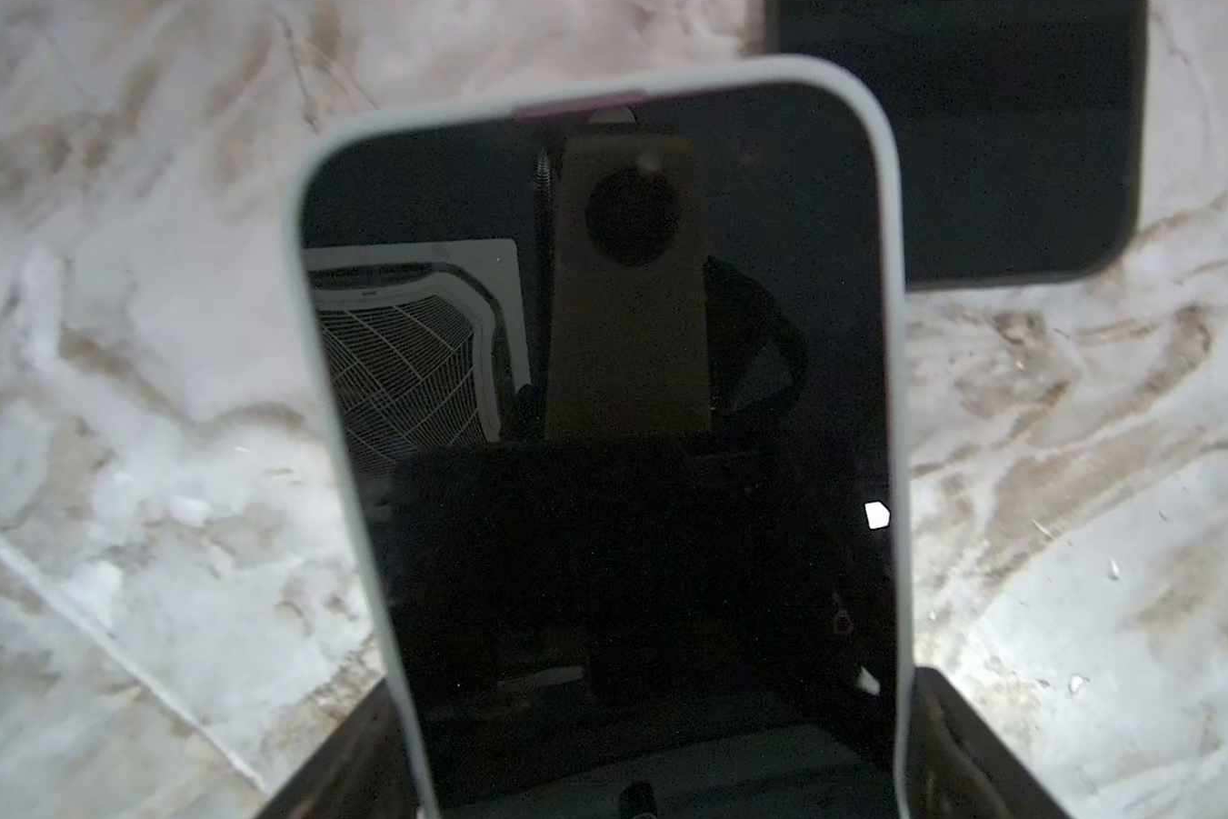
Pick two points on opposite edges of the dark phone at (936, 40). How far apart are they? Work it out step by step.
Physical span ≈ 7.5 cm
Opposite edges: (764, 40), (1147, 40)
Span in the image = 1147 - 764 = 383 px
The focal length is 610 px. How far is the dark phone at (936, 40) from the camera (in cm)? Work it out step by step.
Depth = focal length * physical span / span in the image = 610 * 7.5 / 383 = 11.9 cm
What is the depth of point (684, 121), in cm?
7.3
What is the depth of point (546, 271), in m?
0.08
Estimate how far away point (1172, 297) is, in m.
0.13
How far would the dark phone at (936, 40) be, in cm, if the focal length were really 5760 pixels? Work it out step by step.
Depth = focal length * physical span / span in the image = 5760 * 7.5 / 383 = 112.8 cm
